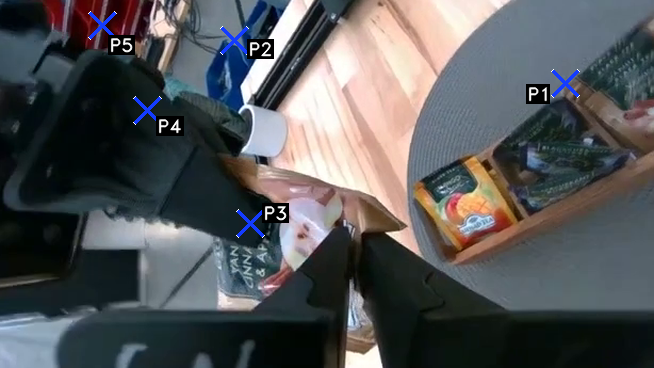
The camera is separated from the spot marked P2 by three hundred twelve centimetres.
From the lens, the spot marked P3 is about twelve centimetres away.
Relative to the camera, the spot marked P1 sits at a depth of thirty-two centimetres.
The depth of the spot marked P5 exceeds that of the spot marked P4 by four hundred fifteen centimetres.
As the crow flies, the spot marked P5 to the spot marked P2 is two hundred thirty-nine centimetres.
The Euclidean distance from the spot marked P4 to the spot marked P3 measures six centimetres.
